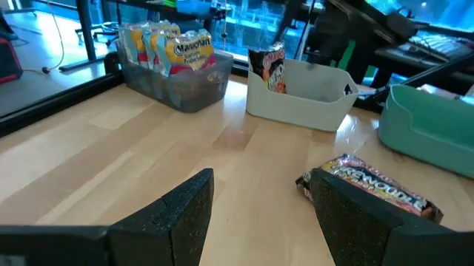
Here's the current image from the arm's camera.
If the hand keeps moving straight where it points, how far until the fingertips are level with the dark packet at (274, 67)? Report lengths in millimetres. 367 mm
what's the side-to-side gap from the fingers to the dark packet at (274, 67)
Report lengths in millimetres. right: 54 mm
